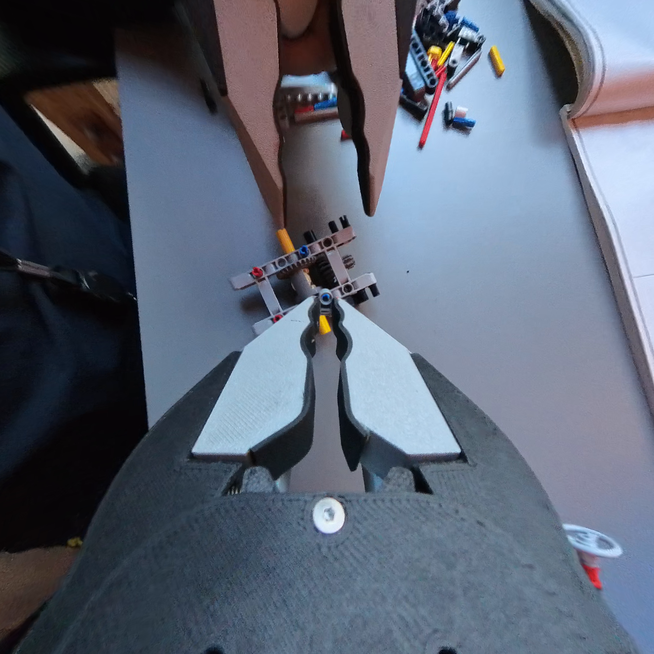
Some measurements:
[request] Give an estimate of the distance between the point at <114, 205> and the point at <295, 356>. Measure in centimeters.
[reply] 36.8 centimeters
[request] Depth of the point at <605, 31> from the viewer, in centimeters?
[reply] 19.0 centimeters
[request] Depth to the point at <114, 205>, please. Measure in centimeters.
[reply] 32.6 centimeters
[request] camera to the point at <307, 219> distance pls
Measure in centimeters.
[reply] 20.3 centimeters
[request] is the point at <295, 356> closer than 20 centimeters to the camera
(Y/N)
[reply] Y
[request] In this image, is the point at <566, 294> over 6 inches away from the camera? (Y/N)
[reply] Y
